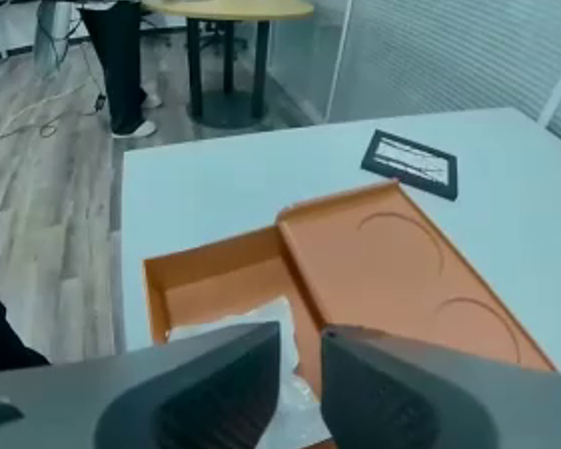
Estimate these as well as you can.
What's the camera's distance to the spot at (96, 270)? Round it. Use a full sentence. The picture puts the spot at (96, 270) at a depth of 117 cm.
Locate the lid with one point. (406, 266)
Point to the box, then give the depth in cm. (200, 266), 28 cm
Need depth of the spot at (500, 136) from the camera. Round it. Use a full sentence. The spot at (500, 136) is at a depth of 57 cm.
